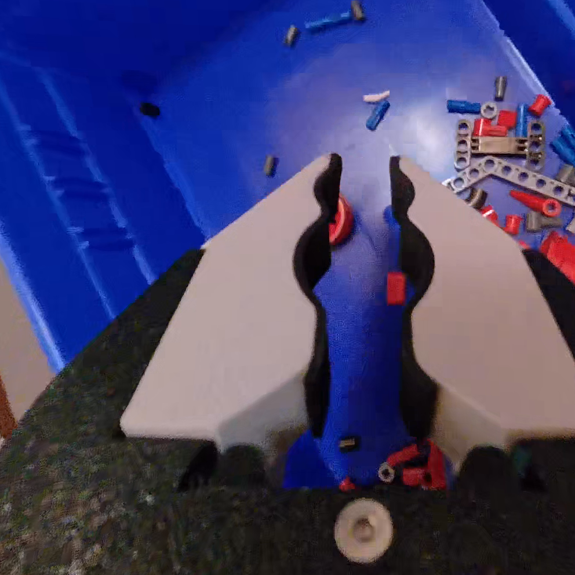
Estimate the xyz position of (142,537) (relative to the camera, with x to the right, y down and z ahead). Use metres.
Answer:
(-0.014, 0.025, 0.058)

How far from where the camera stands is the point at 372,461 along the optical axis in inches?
9.30

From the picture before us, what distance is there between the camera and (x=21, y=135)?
0.19 metres

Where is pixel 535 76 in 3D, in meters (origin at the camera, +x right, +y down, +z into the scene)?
(0.115, -0.097, 0.187)

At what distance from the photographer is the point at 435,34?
201 millimetres

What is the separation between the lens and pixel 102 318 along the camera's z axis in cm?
18.2

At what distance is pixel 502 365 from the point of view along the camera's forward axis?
71mm

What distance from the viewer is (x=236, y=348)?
0.263ft

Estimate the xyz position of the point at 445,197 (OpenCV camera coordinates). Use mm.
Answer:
(39, -22, 106)

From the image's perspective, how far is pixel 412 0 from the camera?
0.20 m

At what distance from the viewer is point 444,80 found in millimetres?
202

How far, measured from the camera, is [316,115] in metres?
0.23
